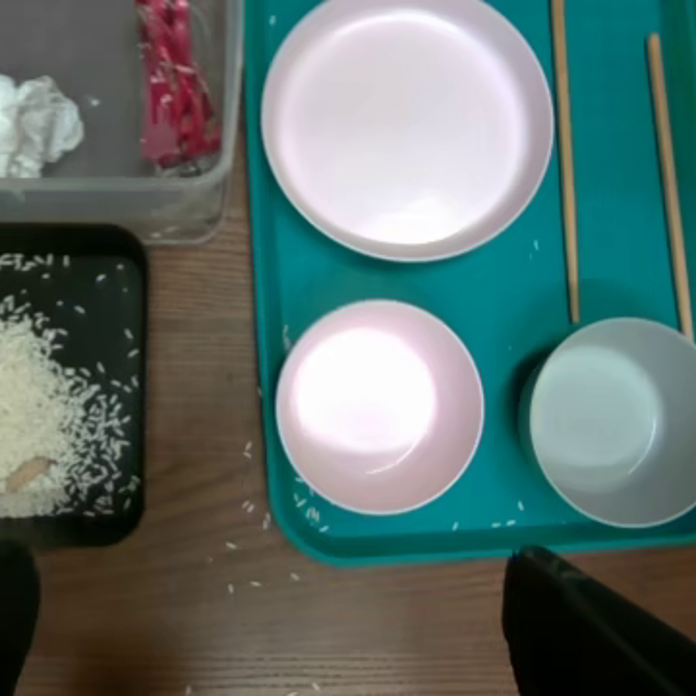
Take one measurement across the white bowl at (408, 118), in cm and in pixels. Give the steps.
Real size ≈ 18.5 cm
Edges: (263, 130), (553, 130)
Apparent size = 553 − 263 = 290 px
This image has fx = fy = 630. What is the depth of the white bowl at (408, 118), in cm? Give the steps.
Distance from the camera = focal length × real size ÷ apparent size = 630 × 18.5 ÷ 290 = 40.2 cm
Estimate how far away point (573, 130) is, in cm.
42.0
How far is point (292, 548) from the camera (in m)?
0.399
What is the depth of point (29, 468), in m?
0.392
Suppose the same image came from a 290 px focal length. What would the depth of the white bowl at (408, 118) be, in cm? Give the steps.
Distance from the camera = focal length × real size ÷ apparent size = 290 × 18.5 ÷ 290 = 18.5 cm
